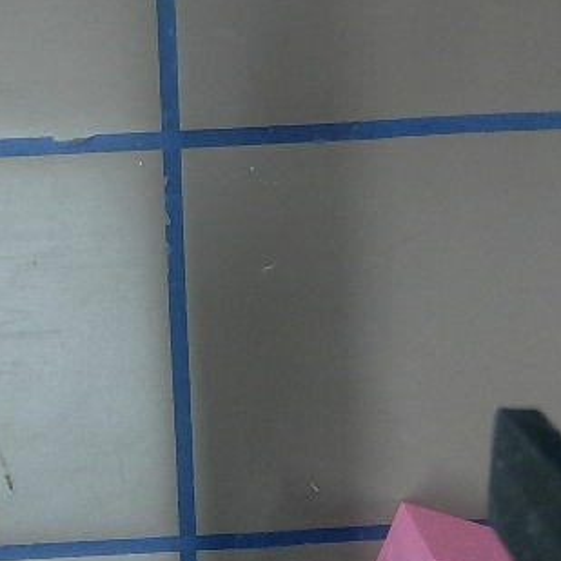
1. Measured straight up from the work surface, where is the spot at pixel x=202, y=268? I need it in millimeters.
0
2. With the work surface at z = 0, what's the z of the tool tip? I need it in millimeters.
308
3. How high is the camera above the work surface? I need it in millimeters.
458
